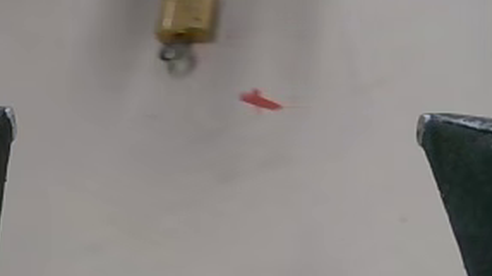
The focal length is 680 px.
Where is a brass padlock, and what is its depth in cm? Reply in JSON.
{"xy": [192, 6], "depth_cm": 26.8}
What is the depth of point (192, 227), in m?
0.217
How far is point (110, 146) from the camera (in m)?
0.243
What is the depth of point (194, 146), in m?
0.236
